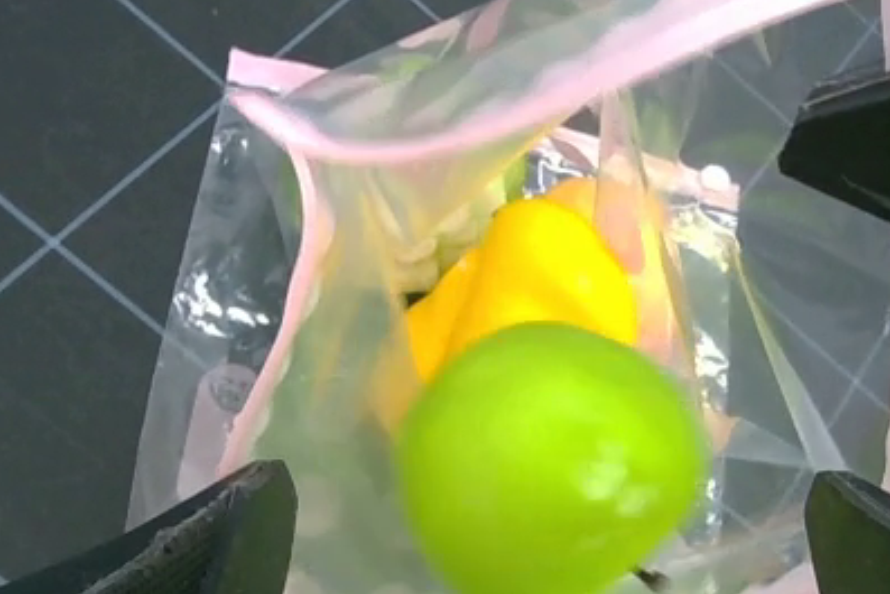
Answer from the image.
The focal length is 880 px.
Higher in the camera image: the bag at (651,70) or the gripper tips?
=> the bag at (651,70)
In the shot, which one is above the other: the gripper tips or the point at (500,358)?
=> the point at (500,358)
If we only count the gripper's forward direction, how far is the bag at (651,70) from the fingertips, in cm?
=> 2.9 centimeters
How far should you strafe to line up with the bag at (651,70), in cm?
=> 1.5 centimeters to the right
